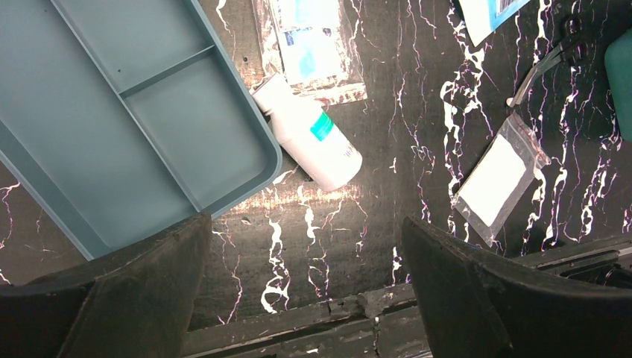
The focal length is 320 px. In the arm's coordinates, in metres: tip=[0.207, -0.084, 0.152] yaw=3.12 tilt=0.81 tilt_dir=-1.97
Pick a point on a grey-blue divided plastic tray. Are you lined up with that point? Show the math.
Grey-blue divided plastic tray: pixel (138, 145)
Spot straight below the gripper: (255, 186)
Gap right in the image ≈ -0.084 m
Gap up in the image ≈ 0.031 m
Image right, in the arm's axes = (cos(yaw), sin(yaw)) = (cos(3.12), sin(3.12)) = (-1.000, 0.022)
Image up, in the arm's axes = (-sin(yaw), cos(yaw)) = (-0.022, -1.000)
Move = gap right × image right + gap up × image up = -0.084 × (-1.000, 0.022) + 0.031 × (-0.022, -1.000) = (0.083, -0.033) m
Goal = tip + move = (0.207, -0.084) + (0.083, -0.033) = (0.290, -0.117) m
Length of the move = √(0.083² + (-0.033)²) = 0.089 m
Lined up (within 0.02 m)? 0.089 ≥ 0.02, so no
